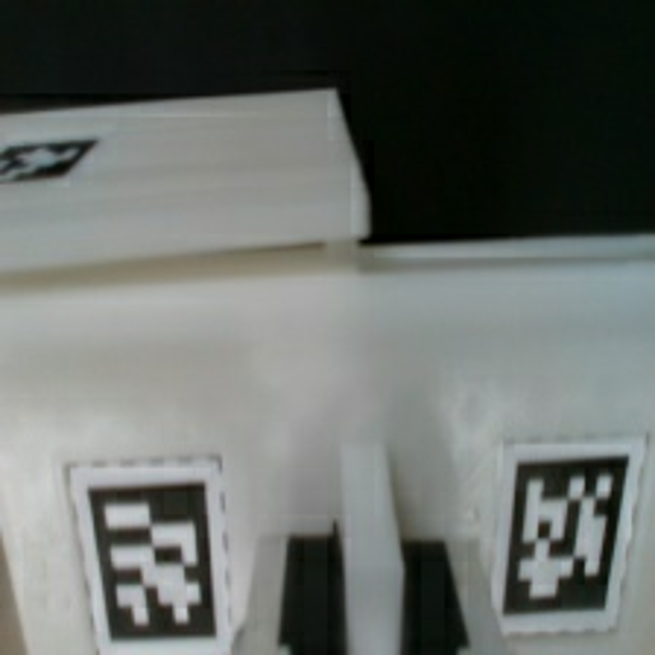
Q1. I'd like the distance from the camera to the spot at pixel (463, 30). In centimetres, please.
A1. Approximately 11.8 cm.

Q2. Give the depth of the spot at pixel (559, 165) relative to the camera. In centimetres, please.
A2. The camera is 12.8 cm from the spot at pixel (559, 165).

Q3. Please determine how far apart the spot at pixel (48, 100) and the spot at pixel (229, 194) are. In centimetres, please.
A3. Best guess: 7.3 cm.

